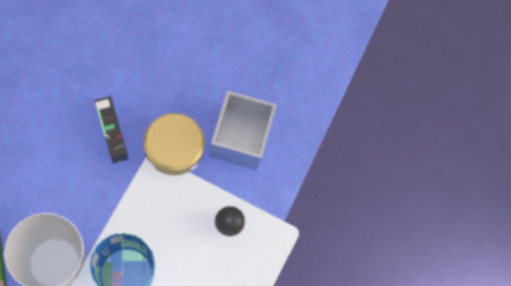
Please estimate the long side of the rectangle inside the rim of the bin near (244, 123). 0.073 m
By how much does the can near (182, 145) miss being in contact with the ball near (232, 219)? 0.072 m
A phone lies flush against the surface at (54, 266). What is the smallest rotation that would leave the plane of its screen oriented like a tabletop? 0 degrees
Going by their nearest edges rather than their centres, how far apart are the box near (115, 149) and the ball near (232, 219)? 0.149 m
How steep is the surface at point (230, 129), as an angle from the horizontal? 1 degree
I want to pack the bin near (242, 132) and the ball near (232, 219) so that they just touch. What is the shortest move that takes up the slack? 0.067 m
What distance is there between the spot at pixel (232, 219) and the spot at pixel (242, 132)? 0.145 m
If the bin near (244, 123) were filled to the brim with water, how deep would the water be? 0.053 m
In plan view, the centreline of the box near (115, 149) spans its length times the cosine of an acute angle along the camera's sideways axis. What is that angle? 72 degrees
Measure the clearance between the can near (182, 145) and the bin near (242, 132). 0.009 m
